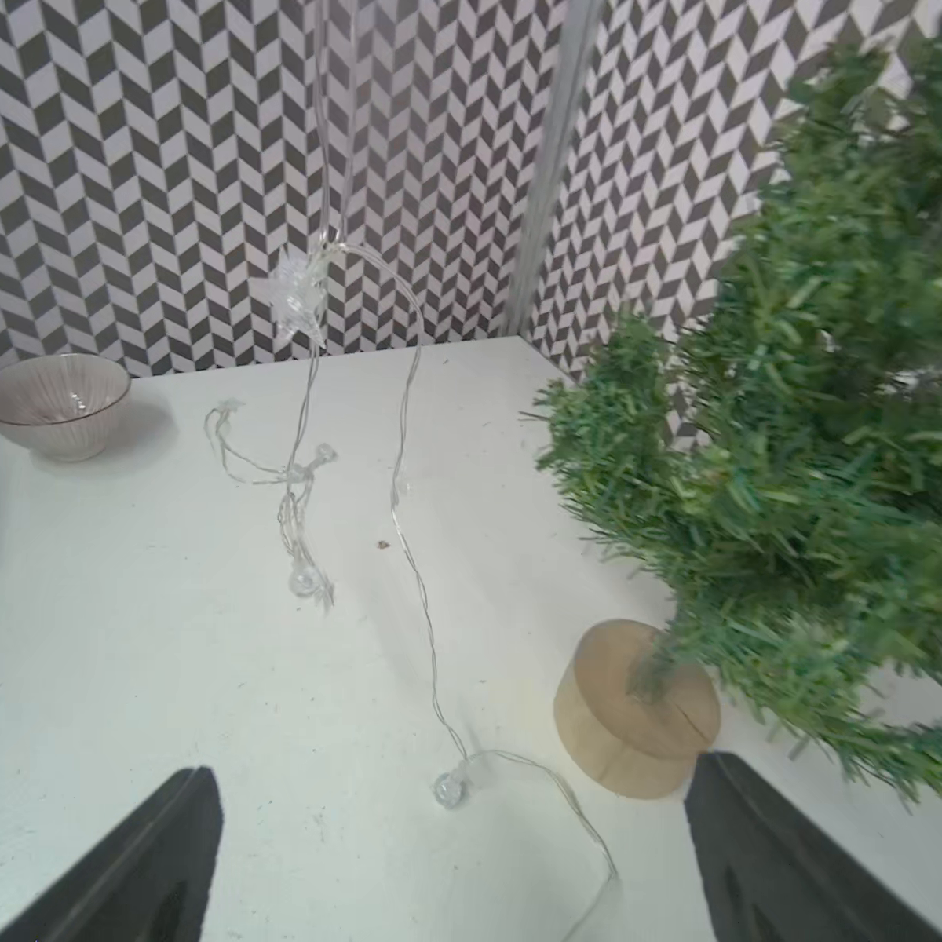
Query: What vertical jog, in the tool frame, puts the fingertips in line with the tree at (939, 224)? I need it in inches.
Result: up: 3.2 in
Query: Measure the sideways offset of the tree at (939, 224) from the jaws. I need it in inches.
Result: right: 6.6 in
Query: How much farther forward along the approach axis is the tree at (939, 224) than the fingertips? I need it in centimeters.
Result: about 12.1 cm
